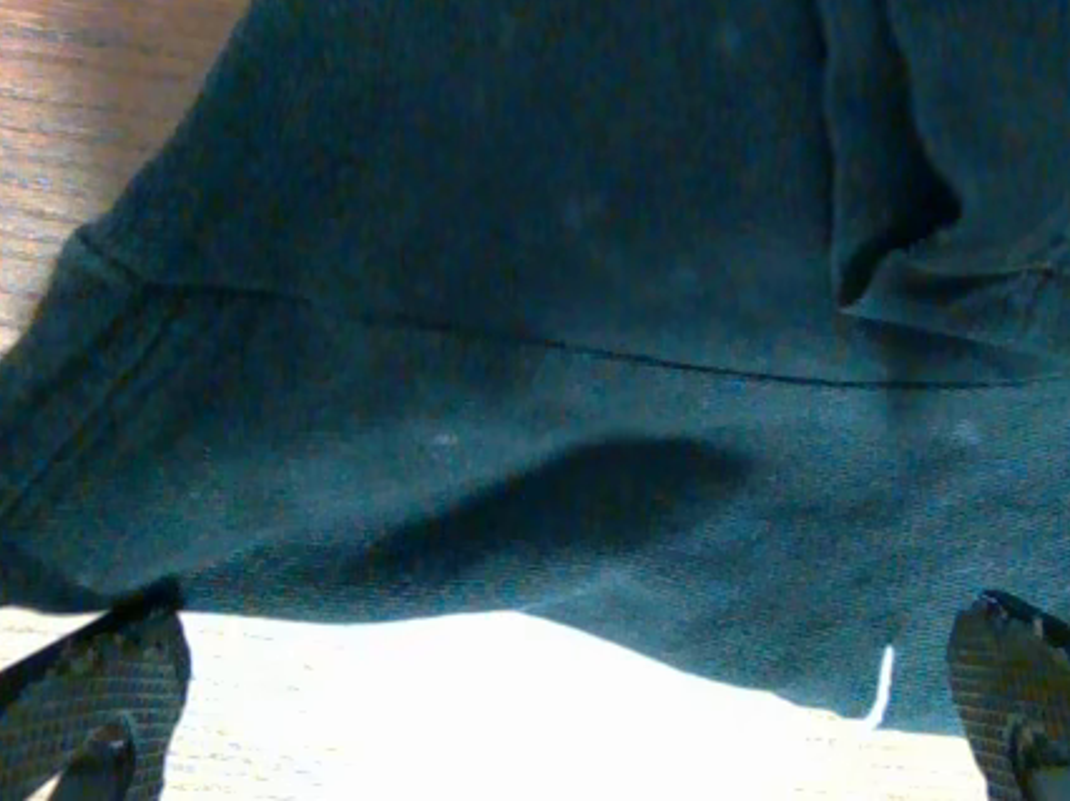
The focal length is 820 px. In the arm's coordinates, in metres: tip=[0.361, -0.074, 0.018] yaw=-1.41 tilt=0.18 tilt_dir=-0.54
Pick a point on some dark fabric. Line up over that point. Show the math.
Dark fabric: pixel (712, 284)
Where the gripper would land: (544, 526)
Offset right in the picture: about 0.023 m
Offset up in the picture: about 0.036 m
Picture right, in the arm's axes = (cos(yaw), sin(yaw)) = (cos(-1.41), sin(-1.41)) = (0.160, -0.987)
Picture up, in the arm's axes = (-sin(yaw), cos(yaw)) = (0.987, 0.160)
Move = offset right * picture right + offset up * picture up = 0.023 * (0.160, -0.987) + 0.036 * (0.987, 0.160) = (0.039, -0.017) m
New position = tip + move = (0.361, -0.074) + (0.039, -0.017) = (0.400, -0.091) m
Length of the move = sqrt(0.039^2 + (-0.017)^2) = 0.043 m
Lined up before the move (within 0.02 m)? 0.043 >= 0.02, so no
